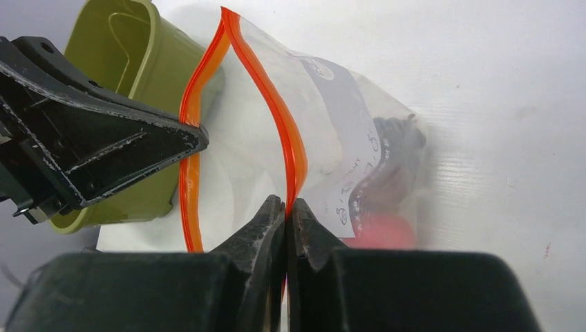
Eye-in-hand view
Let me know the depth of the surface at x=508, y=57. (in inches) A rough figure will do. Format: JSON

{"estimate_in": 13}

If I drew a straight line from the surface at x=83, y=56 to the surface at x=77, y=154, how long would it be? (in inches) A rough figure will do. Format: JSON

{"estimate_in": 20}

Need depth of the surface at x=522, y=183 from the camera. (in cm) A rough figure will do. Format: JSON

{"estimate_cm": 31}

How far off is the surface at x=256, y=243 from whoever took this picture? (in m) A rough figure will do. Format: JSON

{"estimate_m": 0.09}

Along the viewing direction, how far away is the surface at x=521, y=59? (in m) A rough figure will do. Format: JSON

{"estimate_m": 0.32}

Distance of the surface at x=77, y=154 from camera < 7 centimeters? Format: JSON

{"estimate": false}

